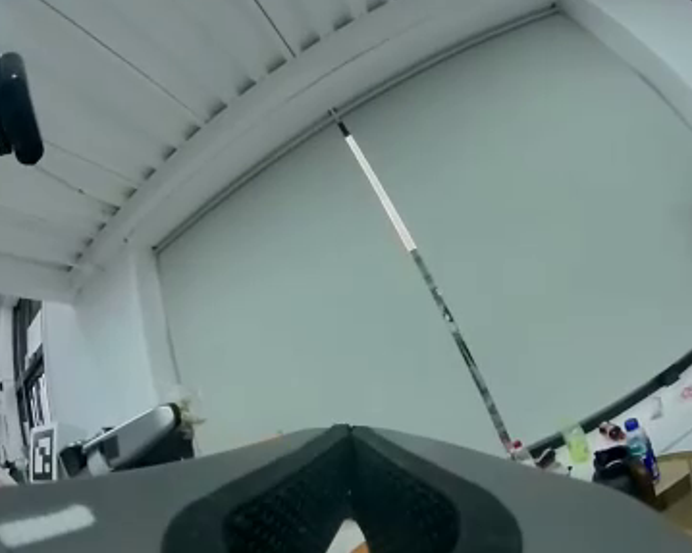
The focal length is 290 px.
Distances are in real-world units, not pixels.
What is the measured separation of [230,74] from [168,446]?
6.567ft

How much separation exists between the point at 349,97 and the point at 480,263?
4.300 feet

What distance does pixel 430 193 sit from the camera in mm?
1425

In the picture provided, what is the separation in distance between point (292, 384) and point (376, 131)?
59.48 inches

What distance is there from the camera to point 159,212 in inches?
78.35

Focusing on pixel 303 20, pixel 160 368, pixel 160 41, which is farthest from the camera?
pixel 160 368

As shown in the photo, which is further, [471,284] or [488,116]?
[488,116]

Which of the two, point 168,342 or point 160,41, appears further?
point 168,342

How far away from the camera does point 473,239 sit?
130.1 centimetres

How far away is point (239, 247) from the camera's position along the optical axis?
1833mm

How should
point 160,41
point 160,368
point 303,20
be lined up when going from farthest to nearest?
point 160,368, point 303,20, point 160,41

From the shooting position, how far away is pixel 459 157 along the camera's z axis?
4.604 feet

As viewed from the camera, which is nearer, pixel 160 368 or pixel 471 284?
pixel 471 284

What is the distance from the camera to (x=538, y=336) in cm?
110.7

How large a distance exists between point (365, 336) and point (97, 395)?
239.7 cm

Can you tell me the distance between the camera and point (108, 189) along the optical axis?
6.066ft

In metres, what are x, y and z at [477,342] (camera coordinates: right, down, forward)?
(0.579, 0.288, 1.204)

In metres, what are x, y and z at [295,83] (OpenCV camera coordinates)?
(-0.307, -1.168, 1.592)

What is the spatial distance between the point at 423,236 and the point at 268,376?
3.686ft

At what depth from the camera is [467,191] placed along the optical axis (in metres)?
1.354

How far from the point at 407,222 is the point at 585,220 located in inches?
33.68

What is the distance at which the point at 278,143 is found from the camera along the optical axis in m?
1.838

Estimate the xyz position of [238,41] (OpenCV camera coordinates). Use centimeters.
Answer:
(-62.2, -134.9, 137.7)
